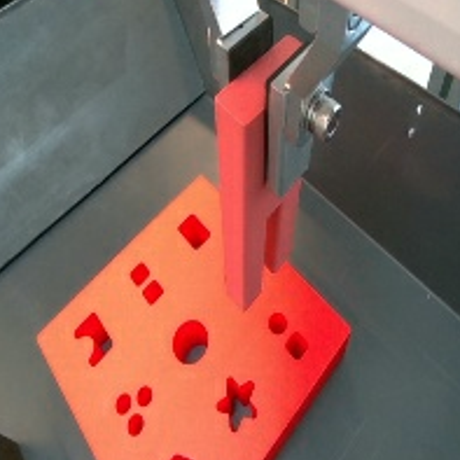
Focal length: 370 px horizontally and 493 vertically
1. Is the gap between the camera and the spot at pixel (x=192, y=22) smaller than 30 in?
yes
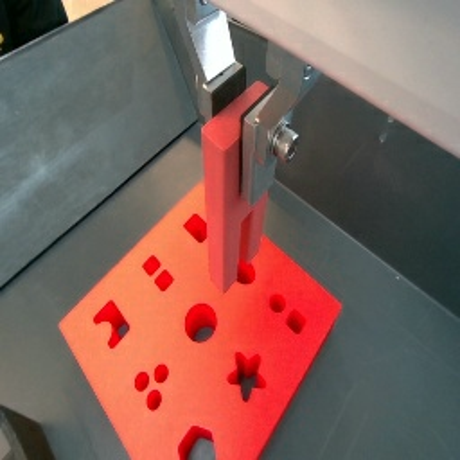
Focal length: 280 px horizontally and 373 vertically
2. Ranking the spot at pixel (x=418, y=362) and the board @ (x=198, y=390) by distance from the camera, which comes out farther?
It would be the spot at pixel (x=418, y=362).
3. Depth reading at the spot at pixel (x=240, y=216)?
Estimated at 6.2 in.
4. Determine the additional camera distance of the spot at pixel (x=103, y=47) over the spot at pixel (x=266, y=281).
The spot at pixel (x=103, y=47) is farther by 5.9 in.
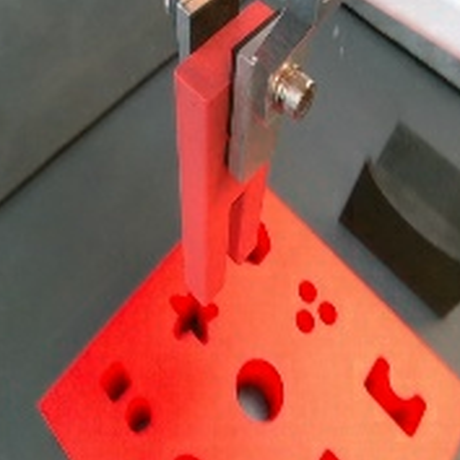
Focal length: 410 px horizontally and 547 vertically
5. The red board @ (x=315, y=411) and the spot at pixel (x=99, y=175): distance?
About 10.6 in apart.
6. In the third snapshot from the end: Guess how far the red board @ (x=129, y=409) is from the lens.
Roughly 14.0 in.
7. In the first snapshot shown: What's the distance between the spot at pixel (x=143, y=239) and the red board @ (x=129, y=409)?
They're about 5.5 in apart.
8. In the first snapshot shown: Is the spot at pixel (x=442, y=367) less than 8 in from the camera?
no
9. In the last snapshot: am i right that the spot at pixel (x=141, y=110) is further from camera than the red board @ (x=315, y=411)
yes
